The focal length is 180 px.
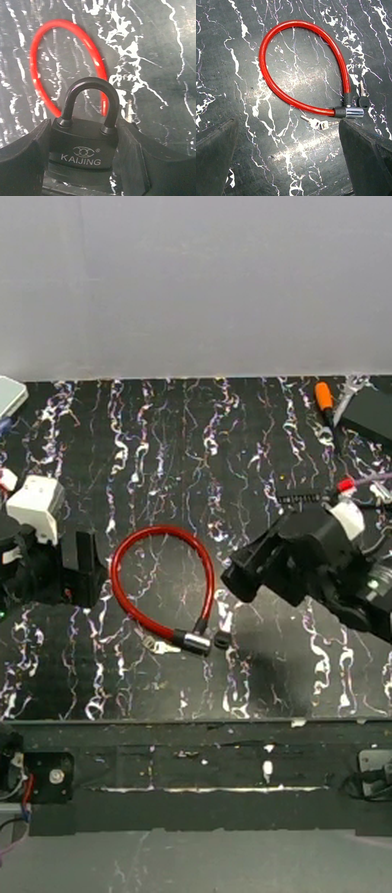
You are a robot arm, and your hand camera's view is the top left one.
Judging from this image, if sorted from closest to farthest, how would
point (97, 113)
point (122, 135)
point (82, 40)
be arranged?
1. point (122, 135)
2. point (82, 40)
3. point (97, 113)

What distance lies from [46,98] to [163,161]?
32.8cm

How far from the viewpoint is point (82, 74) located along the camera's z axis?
302 mm

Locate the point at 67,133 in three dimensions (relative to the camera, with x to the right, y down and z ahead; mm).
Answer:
(-23, 26, 129)

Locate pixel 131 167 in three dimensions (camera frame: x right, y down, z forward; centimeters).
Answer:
(1.8, 3.8, 9.8)

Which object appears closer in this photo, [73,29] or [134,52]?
[134,52]

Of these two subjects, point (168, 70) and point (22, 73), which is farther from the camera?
point (22, 73)

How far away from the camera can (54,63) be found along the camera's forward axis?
13.05 inches

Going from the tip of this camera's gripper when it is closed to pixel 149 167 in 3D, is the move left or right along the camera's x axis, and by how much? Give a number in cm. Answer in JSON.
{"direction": "right", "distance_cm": 3.1}

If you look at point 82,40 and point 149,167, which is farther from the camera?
point 82,40

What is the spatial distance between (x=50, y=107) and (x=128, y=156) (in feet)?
0.90

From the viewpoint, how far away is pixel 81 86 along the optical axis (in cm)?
13.2

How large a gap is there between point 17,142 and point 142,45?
0.20 metres

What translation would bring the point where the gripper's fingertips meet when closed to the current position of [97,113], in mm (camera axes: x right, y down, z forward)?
(9, 6, 155)

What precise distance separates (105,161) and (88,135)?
26 millimetres

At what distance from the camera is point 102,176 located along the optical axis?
13.9 cm

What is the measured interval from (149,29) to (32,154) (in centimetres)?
20.5

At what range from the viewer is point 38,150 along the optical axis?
0.10 metres

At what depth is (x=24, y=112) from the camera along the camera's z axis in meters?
0.43

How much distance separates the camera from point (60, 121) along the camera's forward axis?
0.14 metres

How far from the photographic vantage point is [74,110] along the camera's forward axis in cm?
33.2

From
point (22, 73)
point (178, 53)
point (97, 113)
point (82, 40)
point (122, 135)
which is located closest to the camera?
point (122, 135)

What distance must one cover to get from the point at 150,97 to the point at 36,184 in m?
0.19

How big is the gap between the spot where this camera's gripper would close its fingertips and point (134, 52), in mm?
139

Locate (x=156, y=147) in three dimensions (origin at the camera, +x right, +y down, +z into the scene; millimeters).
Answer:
(28, 24, 86)

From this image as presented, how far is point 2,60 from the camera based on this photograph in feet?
1.41

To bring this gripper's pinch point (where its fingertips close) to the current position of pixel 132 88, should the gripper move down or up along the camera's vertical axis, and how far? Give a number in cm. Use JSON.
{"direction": "up", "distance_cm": 3.4}
